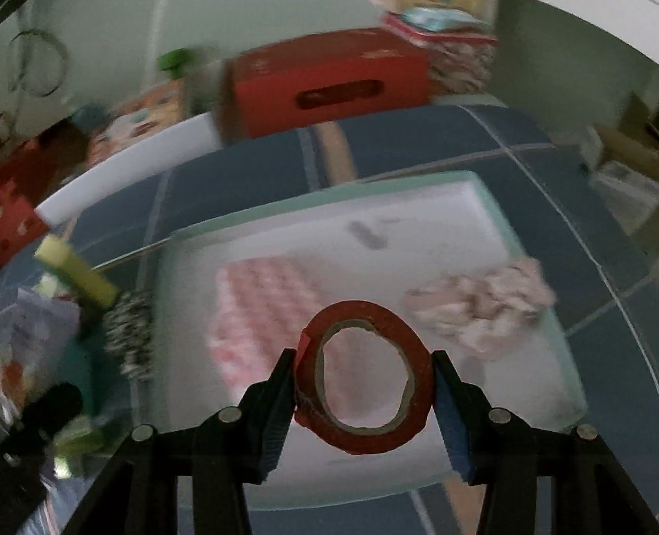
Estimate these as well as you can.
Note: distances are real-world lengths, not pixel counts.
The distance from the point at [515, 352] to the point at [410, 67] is 484mm.
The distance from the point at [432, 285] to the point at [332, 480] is 156mm.
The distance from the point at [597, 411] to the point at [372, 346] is 194mm.
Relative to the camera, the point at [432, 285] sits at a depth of 215mm.
